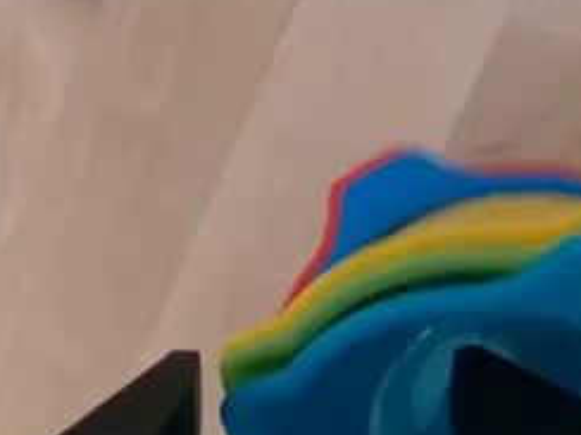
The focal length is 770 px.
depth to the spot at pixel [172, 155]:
192 millimetres
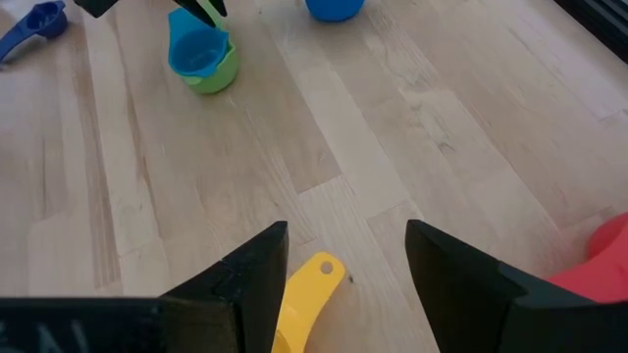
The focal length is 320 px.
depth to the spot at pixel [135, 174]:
340 millimetres
